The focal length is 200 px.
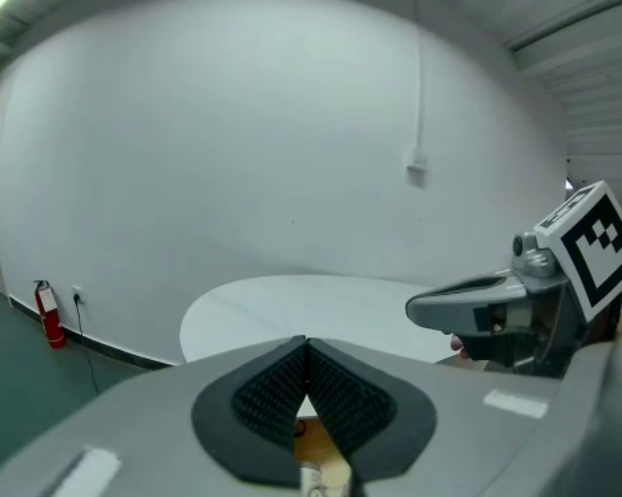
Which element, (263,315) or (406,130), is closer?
(263,315)

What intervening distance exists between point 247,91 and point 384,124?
0.646 metres

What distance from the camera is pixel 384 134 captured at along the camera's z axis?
0.837 m

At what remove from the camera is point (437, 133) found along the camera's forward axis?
0.865m

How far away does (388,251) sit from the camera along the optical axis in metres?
0.959

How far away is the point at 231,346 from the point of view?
386 millimetres

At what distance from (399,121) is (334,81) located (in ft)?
1.194

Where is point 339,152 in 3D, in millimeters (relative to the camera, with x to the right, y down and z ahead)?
(128, -427, 831)

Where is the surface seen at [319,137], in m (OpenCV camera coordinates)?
(0.040, -0.486, 0.806)

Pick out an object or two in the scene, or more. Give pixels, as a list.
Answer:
- drawer [314, 443]

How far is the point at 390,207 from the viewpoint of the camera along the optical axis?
2.996 ft

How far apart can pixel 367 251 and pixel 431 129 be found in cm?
72.7

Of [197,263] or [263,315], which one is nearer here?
[263,315]

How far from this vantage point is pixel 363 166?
0.857 meters

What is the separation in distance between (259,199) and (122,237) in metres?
0.733

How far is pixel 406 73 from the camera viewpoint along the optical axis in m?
0.778

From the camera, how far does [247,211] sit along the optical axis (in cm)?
83.4

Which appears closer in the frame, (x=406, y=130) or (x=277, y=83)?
(x=277, y=83)
